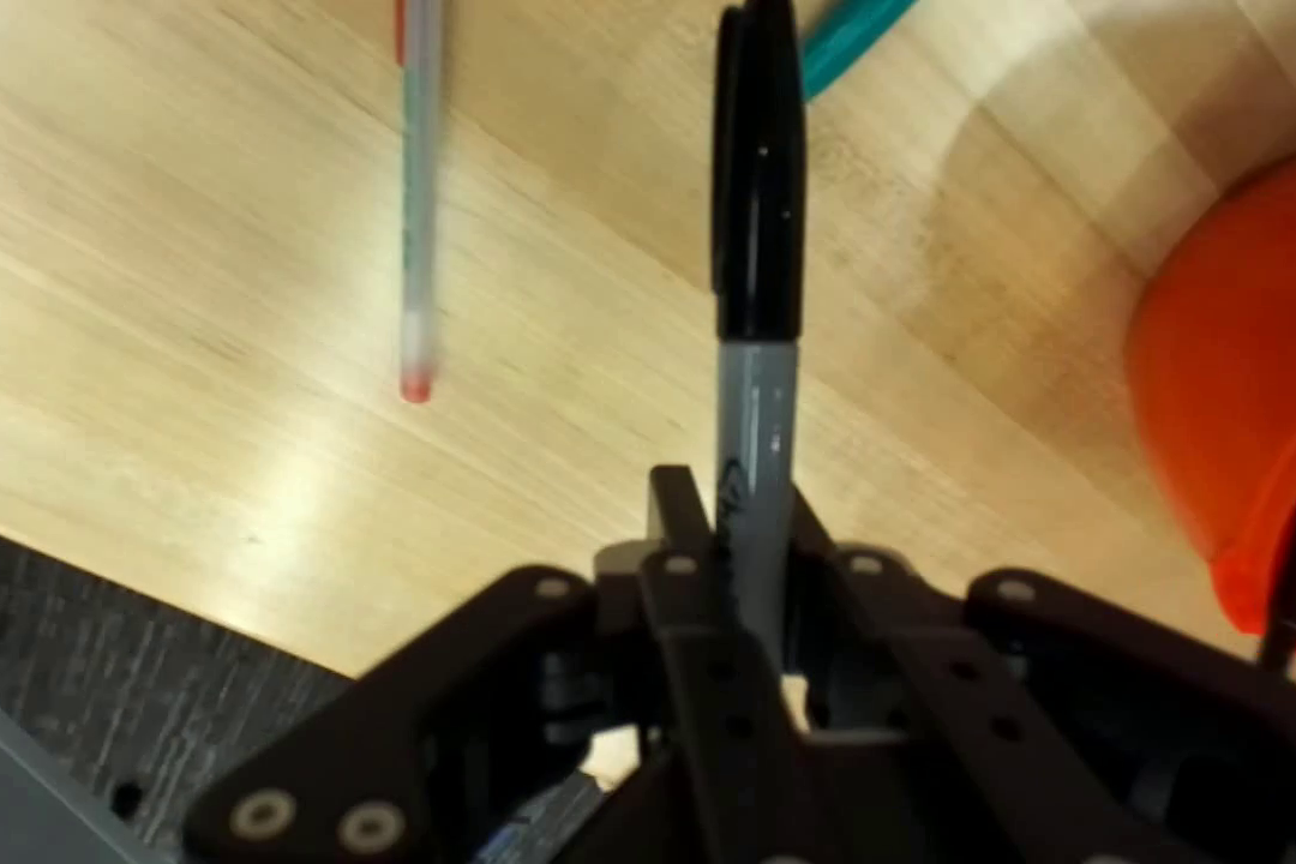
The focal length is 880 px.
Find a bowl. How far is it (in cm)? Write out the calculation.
Position in the image: (1225, 347)
Edges: (1228, 196), (1228, 619)
Span in pixels = 619 − 196 = 423 px
Physical span ≈ 11.0 cm
Depth = focal length × physical span ÷ span in pixels = 880 × 11.0 ÷ 423 = 22.9 cm
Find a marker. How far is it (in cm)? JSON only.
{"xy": [761, 204], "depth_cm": 13.1}
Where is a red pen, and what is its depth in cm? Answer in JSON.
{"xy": [419, 227], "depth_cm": 22.0}
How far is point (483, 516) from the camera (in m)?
0.279
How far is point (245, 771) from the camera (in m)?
0.087
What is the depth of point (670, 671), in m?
0.097
